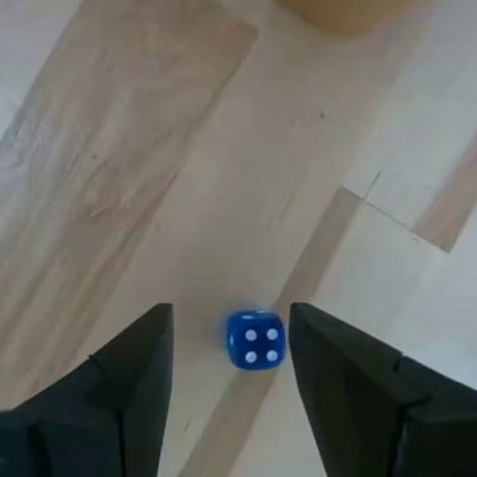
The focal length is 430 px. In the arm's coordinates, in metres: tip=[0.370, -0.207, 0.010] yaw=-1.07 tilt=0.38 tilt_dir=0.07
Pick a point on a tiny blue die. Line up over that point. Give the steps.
Tiny blue die: pixel (255, 341)
Where the gripper would land: (222, 307)
Error right in the picture ~ 0.007 m
Error up in the picture ~ -0.007 m
Picture right, in the arm's axes = (cos(yaw), sin(yaw)) = (cos(-1.07), sin(-1.07)) = (0.480, -0.877)
Picture up, in the arm's axes = (-sin(yaw), cos(yaw)) = (0.877, 0.480)
Move = error right * picture right + error up * picture up = 0.007 * (0.480, -0.877) + (-0.007) * (0.877, 0.480) = (-0.003, -0.009) m
Target = tip + move = (0.370, -0.207) + (-0.003, -0.009) = (0.367, -0.216) m
Distance to move = sqrt((-0.003)**2 + (-0.009)**2) = 0.009 m
Already lined up (within 0.02 m)? 0.009 < 0.02, so yes
